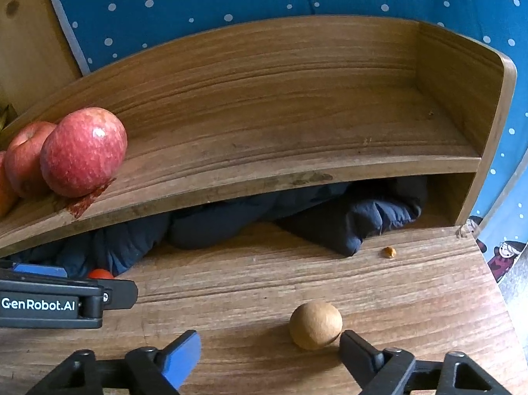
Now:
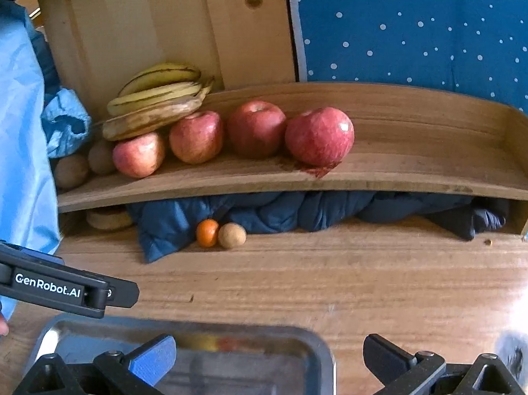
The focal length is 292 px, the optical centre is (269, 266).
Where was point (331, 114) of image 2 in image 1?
[66, 126]
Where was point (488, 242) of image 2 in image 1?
[387, 252]
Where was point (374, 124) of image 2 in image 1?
[185, 99]
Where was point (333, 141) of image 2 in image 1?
[72, 164]
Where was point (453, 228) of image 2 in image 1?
[320, 238]
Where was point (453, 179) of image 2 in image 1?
[289, 162]
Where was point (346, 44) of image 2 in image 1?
[112, 6]
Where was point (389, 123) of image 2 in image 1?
[204, 91]
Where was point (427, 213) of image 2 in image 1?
[274, 219]
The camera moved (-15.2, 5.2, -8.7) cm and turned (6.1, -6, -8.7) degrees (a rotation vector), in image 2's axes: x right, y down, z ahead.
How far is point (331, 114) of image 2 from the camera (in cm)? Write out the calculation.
Match in image 1: (66, 126)
Lens distortion: too large to triangulate
Estimated depth ~ 23.9 cm
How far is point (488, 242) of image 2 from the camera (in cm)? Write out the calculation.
Match in image 1: (387, 252)
Lens distortion: too large to triangulate
Estimated depth ~ 26.5 cm
